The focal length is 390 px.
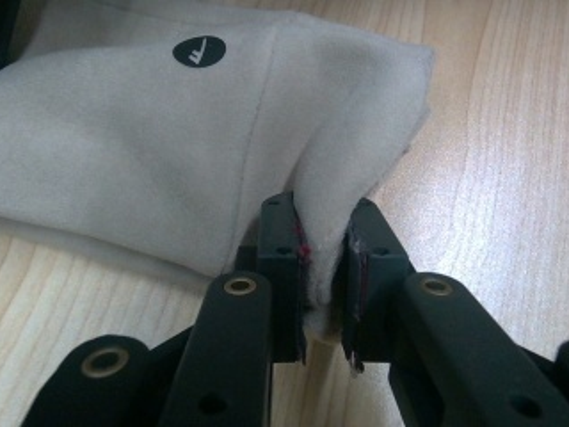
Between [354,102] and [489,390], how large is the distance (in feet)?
0.287

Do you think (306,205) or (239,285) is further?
(306,205)

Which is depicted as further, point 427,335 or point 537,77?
point 537,77

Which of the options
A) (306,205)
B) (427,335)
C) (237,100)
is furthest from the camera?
(237,100)

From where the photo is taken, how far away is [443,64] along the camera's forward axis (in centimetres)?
13.8

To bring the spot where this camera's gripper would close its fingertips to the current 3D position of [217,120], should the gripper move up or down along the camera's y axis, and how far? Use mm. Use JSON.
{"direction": "up", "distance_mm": 36}

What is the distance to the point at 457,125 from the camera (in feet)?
0.424

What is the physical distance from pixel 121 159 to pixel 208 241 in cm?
3.9

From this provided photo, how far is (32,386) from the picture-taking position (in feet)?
0.347

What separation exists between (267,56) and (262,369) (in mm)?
104

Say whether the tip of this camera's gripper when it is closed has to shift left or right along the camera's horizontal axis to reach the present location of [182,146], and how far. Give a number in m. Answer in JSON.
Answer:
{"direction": "left", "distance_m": 0.038}

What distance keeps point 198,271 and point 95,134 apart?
0.186ft

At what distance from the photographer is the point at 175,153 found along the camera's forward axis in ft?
0.368

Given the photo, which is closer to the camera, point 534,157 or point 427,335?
point 427,335

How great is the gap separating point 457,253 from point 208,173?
76 millimetres

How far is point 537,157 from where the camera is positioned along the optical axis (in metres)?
0.124

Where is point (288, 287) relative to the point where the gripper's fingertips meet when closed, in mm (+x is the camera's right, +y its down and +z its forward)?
(-7, 7, -37)

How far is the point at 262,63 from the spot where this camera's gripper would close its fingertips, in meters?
0.060

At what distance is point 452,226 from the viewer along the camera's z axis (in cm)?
11.7

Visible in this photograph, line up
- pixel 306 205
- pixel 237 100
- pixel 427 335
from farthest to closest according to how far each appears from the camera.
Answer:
pixel 237 100 > pixel 306 205 > pixel 427 335

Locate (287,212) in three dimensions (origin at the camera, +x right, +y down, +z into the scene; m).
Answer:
(0.001, 0.000, 0.094)

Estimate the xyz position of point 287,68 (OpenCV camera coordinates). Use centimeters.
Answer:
(0.1, -4.7, 12.5)

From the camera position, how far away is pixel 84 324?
11.1 centimetres

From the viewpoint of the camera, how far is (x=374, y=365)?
0.103 meters

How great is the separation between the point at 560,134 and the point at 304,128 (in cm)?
8.5

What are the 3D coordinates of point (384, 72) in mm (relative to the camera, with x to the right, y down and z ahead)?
(31, -44, 120)

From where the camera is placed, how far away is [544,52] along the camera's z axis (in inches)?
5.42
